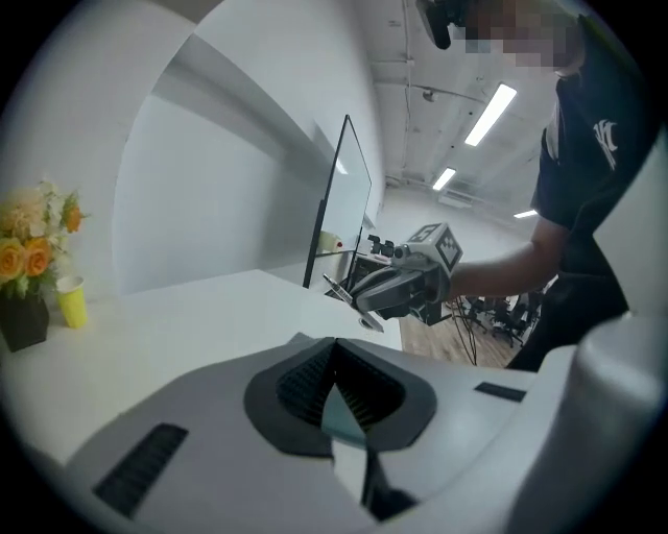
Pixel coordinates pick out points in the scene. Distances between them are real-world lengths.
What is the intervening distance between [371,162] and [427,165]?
2181 millimetres

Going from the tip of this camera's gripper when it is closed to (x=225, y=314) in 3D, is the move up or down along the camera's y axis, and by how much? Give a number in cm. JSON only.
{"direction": "down", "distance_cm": 6.3}

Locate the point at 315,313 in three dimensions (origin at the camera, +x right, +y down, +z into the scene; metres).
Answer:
(-0.047, 0.139, 0.423)

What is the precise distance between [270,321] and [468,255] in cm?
574.9

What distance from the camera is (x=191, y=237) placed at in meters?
0.487

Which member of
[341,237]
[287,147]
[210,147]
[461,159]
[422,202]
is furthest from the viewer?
[422,202]

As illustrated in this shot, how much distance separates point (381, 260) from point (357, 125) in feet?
5.945

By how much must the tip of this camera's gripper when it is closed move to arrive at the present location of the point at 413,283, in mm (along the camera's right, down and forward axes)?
(101, -27, 87)

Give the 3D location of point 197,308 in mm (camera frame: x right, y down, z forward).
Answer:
(-313, 104, 291)

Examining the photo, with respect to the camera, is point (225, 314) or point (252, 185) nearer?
point (225, 314)

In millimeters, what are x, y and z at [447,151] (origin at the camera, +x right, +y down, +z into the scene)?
(2397, -2348, 2434)

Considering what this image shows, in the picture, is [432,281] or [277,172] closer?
[432,281]

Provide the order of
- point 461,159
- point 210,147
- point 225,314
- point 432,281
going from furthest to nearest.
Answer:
point 461,159 → point 210,147 → point 225,314 → point 432,281

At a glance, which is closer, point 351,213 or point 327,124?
point 327,124

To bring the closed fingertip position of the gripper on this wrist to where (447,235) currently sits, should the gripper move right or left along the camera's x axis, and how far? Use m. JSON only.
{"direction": "right", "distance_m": 0.161}

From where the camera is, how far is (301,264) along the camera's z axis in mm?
1428

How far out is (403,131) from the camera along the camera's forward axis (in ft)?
7.245

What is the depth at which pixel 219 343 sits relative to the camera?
225 millimetres

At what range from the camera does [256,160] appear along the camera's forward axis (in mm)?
646

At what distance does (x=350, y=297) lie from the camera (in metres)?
0.210

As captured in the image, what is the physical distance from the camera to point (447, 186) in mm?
3633

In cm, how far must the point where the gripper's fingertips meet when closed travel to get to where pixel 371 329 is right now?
33.0

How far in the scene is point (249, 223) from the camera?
75.8 centimetres

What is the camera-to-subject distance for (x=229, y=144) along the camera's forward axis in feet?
1.597

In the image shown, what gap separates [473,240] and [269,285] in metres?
5.807

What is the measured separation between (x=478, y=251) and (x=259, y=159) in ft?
19.401

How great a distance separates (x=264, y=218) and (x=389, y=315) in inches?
33.29
